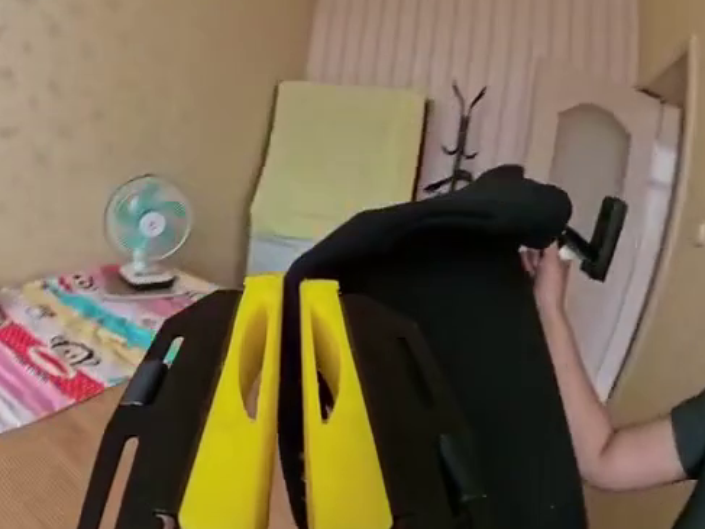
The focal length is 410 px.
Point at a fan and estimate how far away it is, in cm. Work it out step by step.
Position in the image: (146, 221)
Edges: (107, 232), (188, 232)
Apparent span = 188 - 107 = 81 px
True span ≈ 37.1 cm
Distance = focal length · true span / apparent span = 410 · 37.1 / 81 = 187.8 cm
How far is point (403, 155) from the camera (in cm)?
242.8
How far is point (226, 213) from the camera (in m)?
2.644
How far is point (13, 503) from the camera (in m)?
0.648
